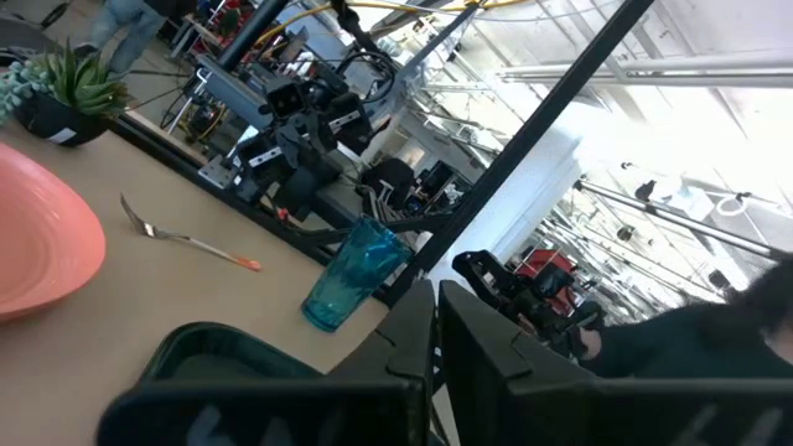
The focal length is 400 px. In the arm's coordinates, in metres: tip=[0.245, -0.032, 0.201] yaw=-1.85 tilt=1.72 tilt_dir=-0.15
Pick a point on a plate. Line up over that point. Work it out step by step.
Plate: pixel (51, 228)
Where the gripper would land: below the picture
Error right in the picture ≈ -0.246 m
Error up in the picture ≈ 0.258 m
Picture right, in the arm's axes = (cos(yaw), sin(yaw)) = (cos(-1.85), sin(-1.85)) = (-0.276, -0.961)
Picture up, in the arm's axes = (-sin(yaw), cos(yaw)) = (0.961, -0.276)
Move = error right × picture right + error up × picture up = -0.246 × (-0.276, -0.961) + 0.258 × (0.961, -0.276) = (0.316, 0.165) m
New position = tip + move = (0.245, -0.032) + (0.316, 0.165) = (0.561, 0.133) m
Distance to move = √(0.316² + 0.165²) = 0.356 m
Lined up before moving (within 0.02 m)? 0.356 ≥ 0.02, so no
